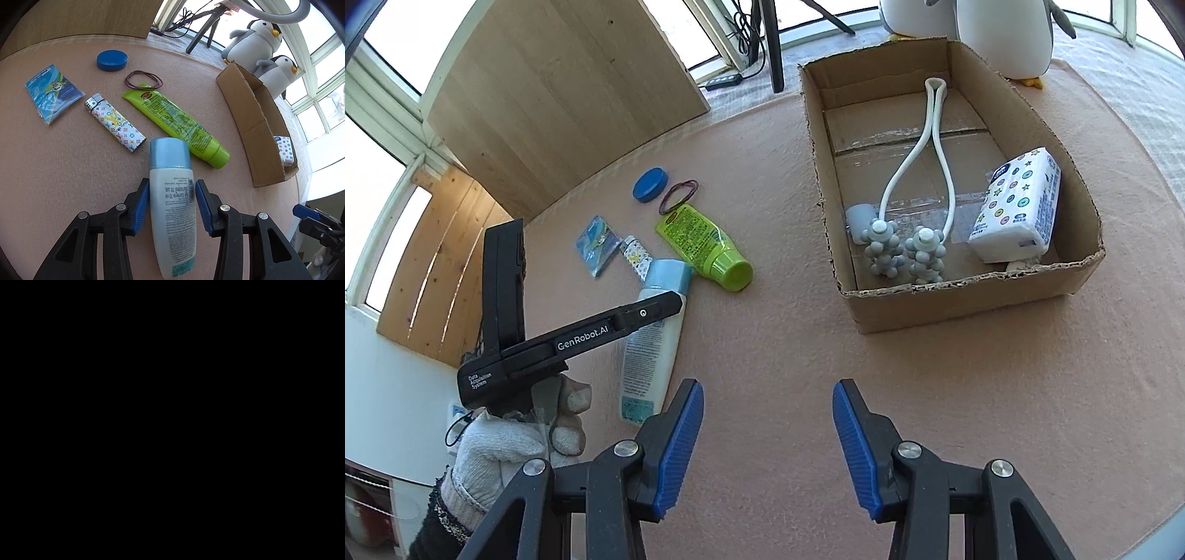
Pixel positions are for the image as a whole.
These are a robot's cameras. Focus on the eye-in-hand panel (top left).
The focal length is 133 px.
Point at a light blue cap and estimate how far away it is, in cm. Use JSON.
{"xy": [170, 153], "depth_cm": 11.3}
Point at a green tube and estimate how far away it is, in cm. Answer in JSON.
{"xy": [177, 123], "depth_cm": 15.6}
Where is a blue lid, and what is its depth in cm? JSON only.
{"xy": [112, 60], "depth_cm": 15.0}
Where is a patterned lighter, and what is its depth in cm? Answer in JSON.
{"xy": [114, 123], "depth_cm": 12.2}
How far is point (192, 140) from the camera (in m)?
0.15
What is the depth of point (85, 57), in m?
0.14
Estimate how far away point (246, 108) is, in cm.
20.3
